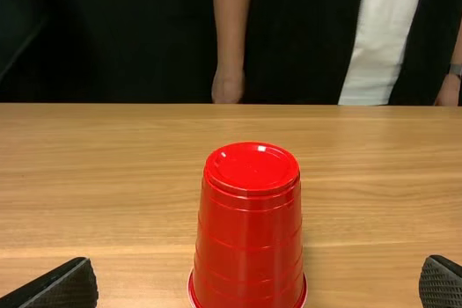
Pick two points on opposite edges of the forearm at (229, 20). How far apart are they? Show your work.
Real size ~ 5.8 cm
Edges: (214, 18), (246, 23)
Size in the image = sqrt((246 - 214)**2 + (23 - 18)**2) = 32 px
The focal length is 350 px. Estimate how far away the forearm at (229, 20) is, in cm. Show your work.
Depth = focal length * real size / size in the image = 350 * 5.8 / 32 = 63.4 cm
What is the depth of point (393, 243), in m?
0.324
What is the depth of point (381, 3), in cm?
60.1
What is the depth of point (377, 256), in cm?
30.9
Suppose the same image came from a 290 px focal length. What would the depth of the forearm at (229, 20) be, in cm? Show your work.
Depth = focal length * real size / size in the image = 290 * 5.8 / 32 = 52.6 cm
